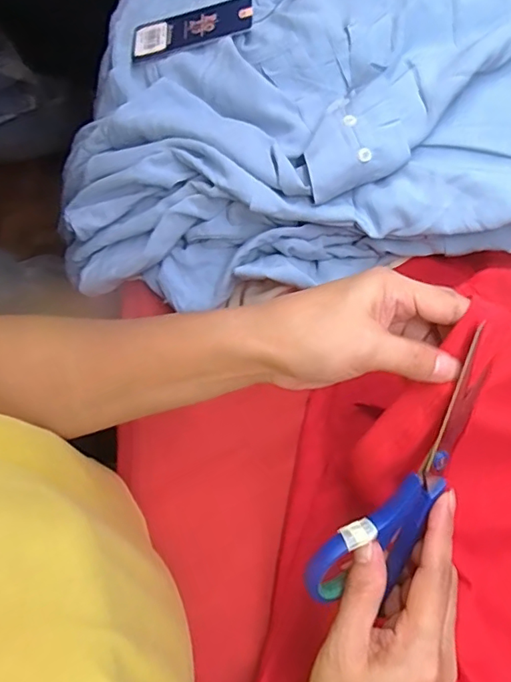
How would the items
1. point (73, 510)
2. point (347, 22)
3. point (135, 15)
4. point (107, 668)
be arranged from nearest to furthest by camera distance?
point (107, 668) < point (73, 510) < point (347, 22) < point (135, 15)

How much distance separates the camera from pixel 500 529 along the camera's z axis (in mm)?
353

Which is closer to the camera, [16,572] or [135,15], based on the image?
[16,572]

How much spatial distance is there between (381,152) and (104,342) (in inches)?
9.35

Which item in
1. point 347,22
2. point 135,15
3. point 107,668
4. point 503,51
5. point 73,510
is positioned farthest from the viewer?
point 135,15

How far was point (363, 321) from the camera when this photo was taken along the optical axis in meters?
0.252

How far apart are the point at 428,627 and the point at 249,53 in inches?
17.29

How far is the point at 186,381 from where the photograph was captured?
0.302 metres

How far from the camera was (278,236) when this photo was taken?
0.401 meters

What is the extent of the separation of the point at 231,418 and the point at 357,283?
0.668 feet

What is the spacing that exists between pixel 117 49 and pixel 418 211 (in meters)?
0.343

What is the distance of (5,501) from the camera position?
0.249 metres

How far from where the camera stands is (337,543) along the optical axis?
276 millimetres

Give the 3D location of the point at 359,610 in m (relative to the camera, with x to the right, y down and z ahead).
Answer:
(0.055, 0.136, 0.268)

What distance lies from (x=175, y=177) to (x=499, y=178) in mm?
259

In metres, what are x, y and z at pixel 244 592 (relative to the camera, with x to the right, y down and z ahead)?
(-0.004, 0.189, 0.413)

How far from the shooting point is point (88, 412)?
331 mm

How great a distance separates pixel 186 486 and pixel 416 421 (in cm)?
21.4

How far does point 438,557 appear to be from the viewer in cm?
26.6

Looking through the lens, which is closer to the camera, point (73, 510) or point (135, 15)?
point (73, 510)

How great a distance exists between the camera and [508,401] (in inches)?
13.35

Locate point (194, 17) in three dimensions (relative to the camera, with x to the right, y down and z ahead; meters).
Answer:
(-0.054, -0.303, 0.470)

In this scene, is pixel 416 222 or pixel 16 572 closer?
pixel 16 572
